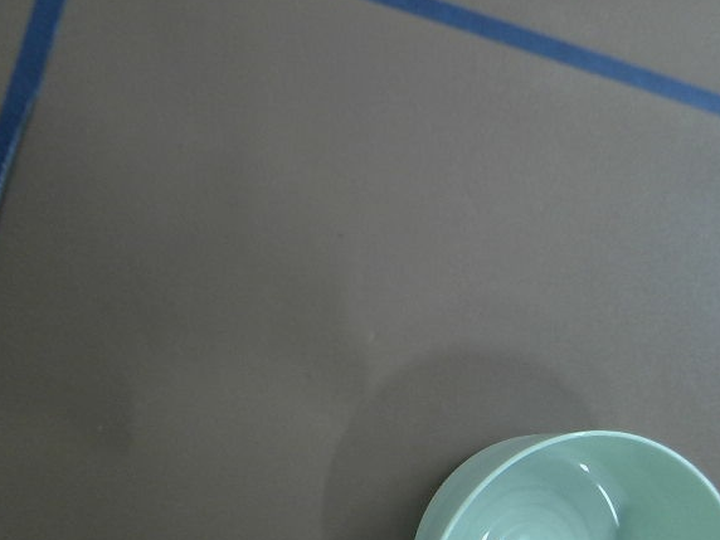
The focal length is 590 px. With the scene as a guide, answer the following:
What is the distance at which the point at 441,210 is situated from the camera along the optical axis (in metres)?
0.25

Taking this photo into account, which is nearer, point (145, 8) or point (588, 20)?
point (145, 8)

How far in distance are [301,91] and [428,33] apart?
0.06m

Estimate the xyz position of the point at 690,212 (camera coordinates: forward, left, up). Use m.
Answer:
(0.269, -0.153, 0.027)

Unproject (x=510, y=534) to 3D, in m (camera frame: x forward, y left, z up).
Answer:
(0.238, -0.062, -0.108)

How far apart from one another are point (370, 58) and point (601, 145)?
0.11 meters

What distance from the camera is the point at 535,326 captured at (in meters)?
0.25

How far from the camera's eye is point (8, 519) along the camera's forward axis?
0.21 m

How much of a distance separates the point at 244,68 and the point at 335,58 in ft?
0.12

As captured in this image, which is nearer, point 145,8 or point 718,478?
point 145,8

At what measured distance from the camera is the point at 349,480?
232 millimetres

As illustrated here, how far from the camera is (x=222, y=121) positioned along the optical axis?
0.757 ft

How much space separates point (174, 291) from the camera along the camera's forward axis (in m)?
0.22

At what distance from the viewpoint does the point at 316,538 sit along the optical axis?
22.8 centimetres

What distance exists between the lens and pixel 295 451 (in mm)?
228

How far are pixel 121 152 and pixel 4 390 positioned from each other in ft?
0.31

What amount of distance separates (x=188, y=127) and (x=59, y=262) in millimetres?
69

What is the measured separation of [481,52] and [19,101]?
7.24 inches

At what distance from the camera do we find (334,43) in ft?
0.79

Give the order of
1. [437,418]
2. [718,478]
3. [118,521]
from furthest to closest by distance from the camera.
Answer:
[718,478], [437,418], [118,521]

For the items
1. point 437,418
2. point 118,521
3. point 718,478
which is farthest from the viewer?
point 718,478

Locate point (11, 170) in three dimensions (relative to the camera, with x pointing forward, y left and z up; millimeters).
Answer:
(215, 126, 36)

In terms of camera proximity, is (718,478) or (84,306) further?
(718,478)
